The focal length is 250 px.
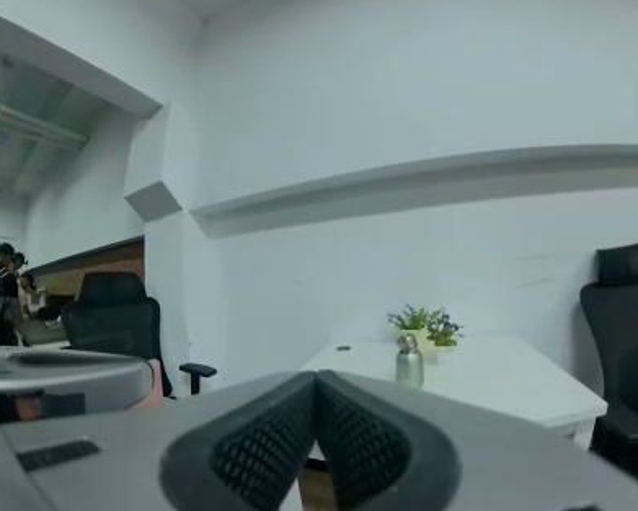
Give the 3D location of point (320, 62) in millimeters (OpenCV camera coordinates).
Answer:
(11, -970, 1050)

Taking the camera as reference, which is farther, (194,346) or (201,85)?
(201,85)

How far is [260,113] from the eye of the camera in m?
1.148

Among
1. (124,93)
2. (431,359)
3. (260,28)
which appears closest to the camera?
(431,359)

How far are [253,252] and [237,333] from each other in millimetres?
465

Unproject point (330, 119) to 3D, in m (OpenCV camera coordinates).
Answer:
(0.052, -0.600, 1.007)

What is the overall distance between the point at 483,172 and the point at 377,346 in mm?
870

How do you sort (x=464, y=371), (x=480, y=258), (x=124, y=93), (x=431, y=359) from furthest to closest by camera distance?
(x=124, y=93)
(x=480, y=258)
(x=431, y=359)
(x=464, y=371)

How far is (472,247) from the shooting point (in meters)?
0.930

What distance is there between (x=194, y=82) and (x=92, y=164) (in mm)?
1684

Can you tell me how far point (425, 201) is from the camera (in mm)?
1002

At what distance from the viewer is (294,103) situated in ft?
3.541

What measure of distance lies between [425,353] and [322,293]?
1.706ft

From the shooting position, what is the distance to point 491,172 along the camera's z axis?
90.4 cm

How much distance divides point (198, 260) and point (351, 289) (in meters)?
0.858

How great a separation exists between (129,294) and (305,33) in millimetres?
1723

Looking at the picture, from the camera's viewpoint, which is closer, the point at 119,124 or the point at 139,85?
the point at 139,85

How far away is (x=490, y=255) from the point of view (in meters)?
0.902

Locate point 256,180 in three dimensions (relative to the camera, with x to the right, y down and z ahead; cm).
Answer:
(-29.3, -35.6, 111.6)

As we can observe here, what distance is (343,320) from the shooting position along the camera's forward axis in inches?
43.35

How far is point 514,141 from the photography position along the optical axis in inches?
29.20

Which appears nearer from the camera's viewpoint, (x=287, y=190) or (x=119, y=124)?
(x=287, y=190)

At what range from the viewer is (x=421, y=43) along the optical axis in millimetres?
877
